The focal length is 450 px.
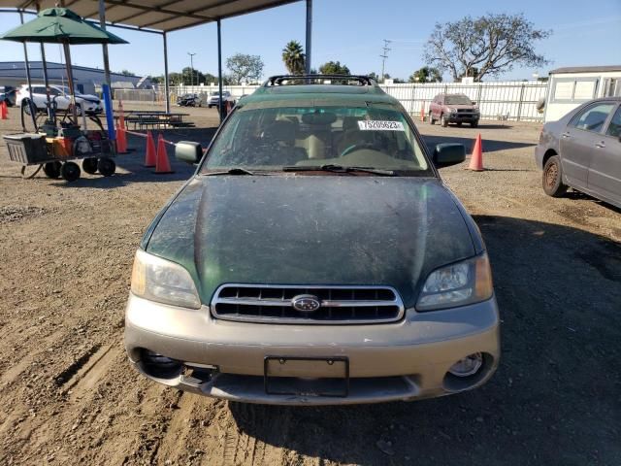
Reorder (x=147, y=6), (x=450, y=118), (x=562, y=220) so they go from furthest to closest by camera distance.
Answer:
(x=450, y=118)
(x=147, y=6)
(x=562, y=220)

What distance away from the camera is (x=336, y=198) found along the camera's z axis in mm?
2660

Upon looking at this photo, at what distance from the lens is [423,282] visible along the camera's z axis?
2053 mm

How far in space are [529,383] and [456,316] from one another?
1119 millimetres

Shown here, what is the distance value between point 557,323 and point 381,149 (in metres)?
1.88

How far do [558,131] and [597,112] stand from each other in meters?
0.73

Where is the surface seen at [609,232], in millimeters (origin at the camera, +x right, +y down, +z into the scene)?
(3800, -6, 5707)

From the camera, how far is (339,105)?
141 inches

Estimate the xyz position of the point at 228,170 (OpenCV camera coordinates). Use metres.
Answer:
(-0.58, -0.44, 3.16)

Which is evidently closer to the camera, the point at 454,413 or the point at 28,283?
the point at 454,413

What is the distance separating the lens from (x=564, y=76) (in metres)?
19.9

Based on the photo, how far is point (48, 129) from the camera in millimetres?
8812

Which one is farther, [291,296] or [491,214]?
[491,214]

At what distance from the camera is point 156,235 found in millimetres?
2373

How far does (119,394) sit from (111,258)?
2382 mm

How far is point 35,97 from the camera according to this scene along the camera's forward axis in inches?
1061

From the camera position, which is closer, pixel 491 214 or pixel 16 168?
pixel 491 214

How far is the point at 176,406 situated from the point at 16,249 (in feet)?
11.5

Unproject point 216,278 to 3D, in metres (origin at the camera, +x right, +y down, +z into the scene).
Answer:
(-0.43, 0.21, 2.06)

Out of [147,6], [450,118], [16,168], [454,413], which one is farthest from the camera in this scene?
[450,118]

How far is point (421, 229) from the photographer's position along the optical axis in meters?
2.34

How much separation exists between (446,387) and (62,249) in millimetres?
4417

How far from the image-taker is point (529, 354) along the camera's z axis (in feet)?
9.89
